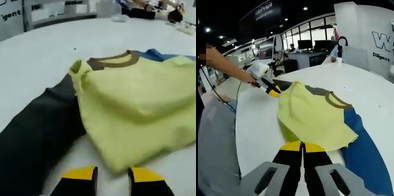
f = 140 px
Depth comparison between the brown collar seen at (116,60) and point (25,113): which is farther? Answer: The brown collar seen at (116,60).
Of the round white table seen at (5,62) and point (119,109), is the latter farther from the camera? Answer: No.
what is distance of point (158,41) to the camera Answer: 510 mm.
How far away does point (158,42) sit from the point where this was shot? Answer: 493 mm.
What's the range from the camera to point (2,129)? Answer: 164 mm.
